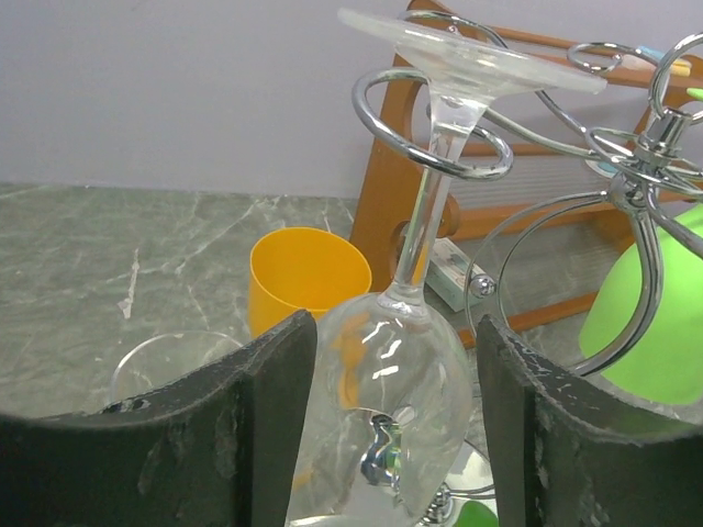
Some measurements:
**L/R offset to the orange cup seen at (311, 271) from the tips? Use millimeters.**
75 mm to the left to line up with the orange cup seen at (311, 271).

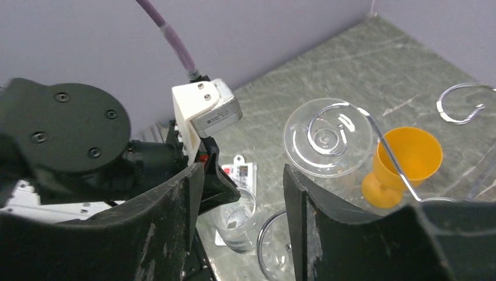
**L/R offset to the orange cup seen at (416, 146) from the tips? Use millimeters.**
256 mm to the right to line up with the orange cup seen at (416, 146).

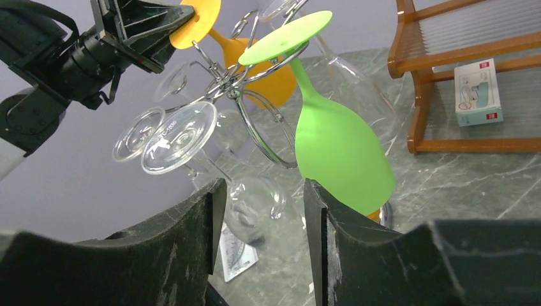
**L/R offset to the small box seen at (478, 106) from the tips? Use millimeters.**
305 mm to the right to line up with the small box seen at (478, 106).

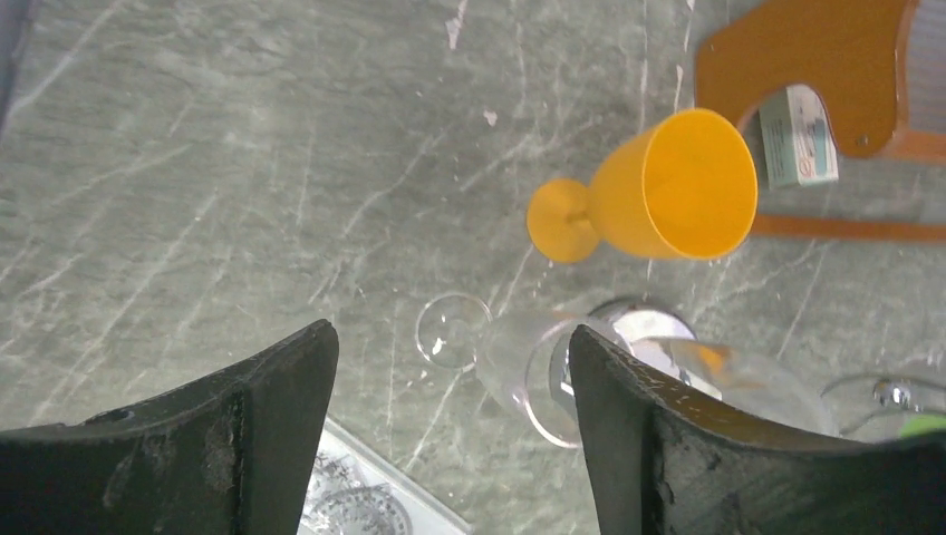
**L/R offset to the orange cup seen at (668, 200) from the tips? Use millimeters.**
142 mm to the right to line up with the orange cup seen at (668, 200).

